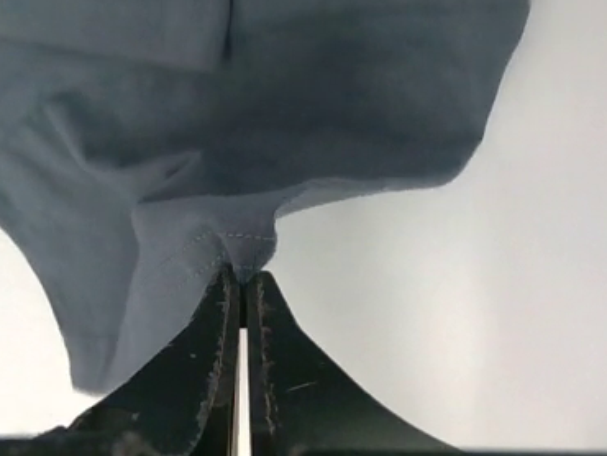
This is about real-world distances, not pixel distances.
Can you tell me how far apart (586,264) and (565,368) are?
44 millimetres

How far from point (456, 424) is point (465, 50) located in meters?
0.151

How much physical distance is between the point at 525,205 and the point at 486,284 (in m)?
0.033

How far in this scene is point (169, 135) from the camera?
241 mm

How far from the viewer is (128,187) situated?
0.243 metres

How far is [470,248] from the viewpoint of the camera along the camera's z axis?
24.7cm

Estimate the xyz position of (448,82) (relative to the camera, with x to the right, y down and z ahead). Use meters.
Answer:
(0.048, -0.048, 0.225)

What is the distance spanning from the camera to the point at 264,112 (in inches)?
9.30

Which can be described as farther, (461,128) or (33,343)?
(33,343)

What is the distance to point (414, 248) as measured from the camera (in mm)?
251

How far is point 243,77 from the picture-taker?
0.233 m

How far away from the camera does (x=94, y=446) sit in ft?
0.112

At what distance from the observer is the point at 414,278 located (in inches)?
10.01

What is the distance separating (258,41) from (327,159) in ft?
0.154

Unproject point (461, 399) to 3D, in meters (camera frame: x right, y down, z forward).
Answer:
(0.066, 0.072, 0.268)

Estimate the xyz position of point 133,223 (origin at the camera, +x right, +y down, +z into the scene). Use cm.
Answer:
(-6.6, -0.2, 24.5)

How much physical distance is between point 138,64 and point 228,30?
0.037 metres

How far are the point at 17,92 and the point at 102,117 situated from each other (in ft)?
0.130

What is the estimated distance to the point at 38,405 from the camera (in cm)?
31.2

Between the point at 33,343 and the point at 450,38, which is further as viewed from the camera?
the point at 33,343
